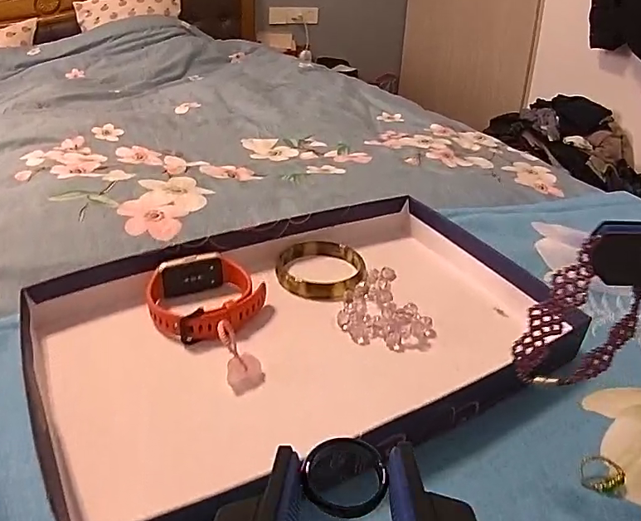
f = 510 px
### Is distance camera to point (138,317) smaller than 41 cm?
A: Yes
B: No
A

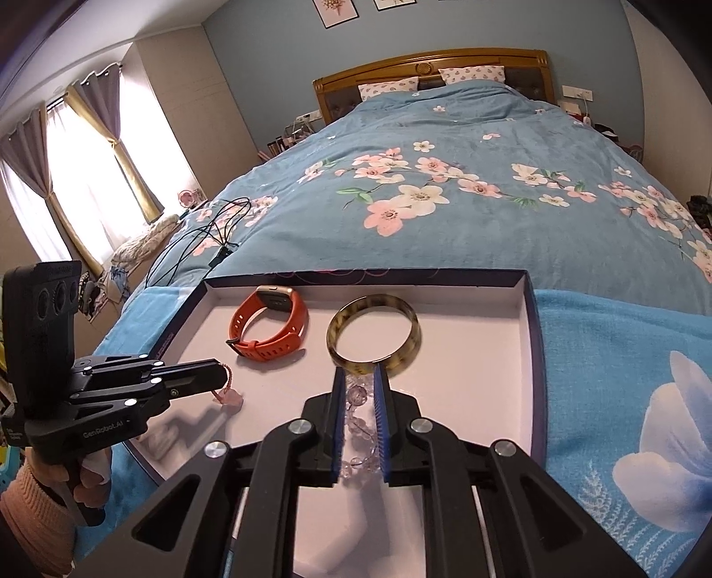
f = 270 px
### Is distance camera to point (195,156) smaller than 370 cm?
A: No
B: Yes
B

